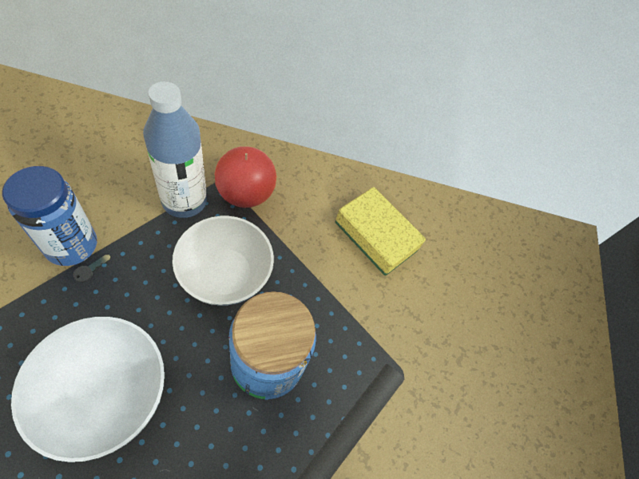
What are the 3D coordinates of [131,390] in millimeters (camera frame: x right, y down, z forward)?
(-198, 160, 486)

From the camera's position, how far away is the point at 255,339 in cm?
41.8

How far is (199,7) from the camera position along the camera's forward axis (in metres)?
1.901

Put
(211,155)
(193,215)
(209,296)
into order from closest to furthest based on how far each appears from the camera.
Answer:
(209,296) → (193,215) → (211,155)

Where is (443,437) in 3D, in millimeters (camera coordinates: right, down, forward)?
(139, 221, 516)

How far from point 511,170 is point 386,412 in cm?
143.0

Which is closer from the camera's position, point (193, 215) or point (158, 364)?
point (158, 364)

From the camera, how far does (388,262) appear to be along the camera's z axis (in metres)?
0.578

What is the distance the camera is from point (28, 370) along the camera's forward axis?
1.474 ft

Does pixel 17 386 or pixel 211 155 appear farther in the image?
pixel 211 155

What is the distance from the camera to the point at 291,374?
42.7 cm

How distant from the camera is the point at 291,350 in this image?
41.8cm

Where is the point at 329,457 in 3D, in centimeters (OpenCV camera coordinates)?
(0.8, 18.4, 38.8)

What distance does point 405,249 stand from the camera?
1.935 ft

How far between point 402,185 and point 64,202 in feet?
1.443

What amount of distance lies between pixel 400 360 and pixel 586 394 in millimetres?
236

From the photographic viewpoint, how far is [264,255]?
56.4 centimetres

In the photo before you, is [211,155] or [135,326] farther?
[211,155]

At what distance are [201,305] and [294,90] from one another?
1.364m

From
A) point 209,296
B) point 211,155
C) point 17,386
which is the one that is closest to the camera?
point 17,386

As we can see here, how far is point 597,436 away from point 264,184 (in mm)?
497

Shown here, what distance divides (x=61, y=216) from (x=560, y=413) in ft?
1.970

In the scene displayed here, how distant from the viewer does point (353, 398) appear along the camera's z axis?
20.51 inches
